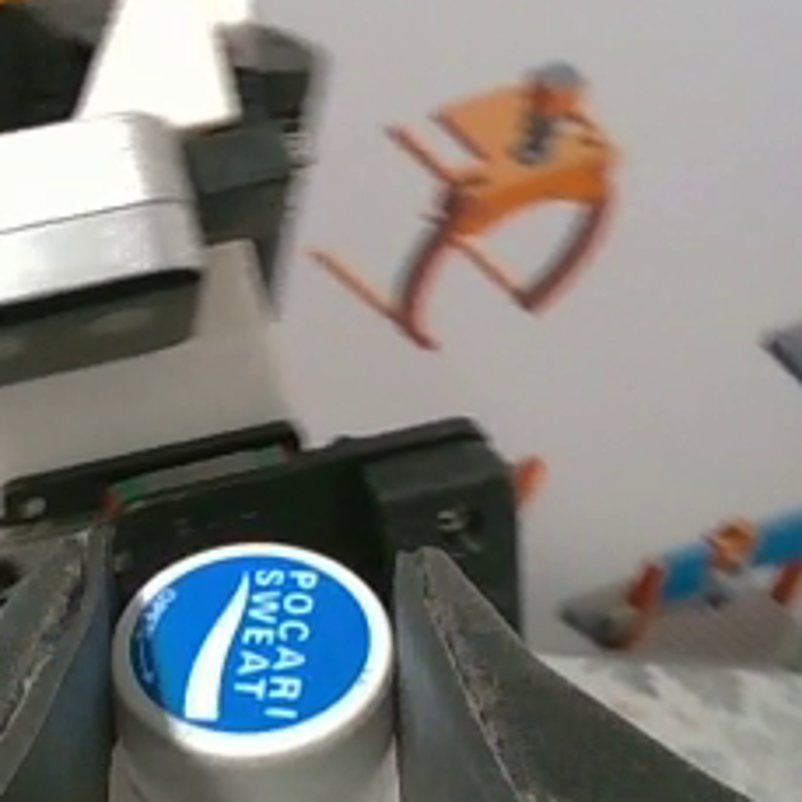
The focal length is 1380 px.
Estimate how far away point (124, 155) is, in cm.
17.8
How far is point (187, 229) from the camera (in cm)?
17.9
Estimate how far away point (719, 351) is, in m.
0.875
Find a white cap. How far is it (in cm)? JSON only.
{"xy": [243, 737], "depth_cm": 9.3}
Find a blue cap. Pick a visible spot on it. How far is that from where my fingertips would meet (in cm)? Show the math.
Where the fingertips would meet: pixel (260, 574), depth ≈ 14.9 cm
Blue cap: pixel (257, 632), depth ≈ 11.5 cm
Forward = object depth − fingertip depth = 11.5 − 14.9 = -3.4 cm
Right of the fingertips ≈ 0.0 cm
Down from the fingertips ≈ 0.0 cm
Distance = √(forward² + right² + down²) = √((-3.4)² + 0.0² + 0.0²) = 3.4 cm
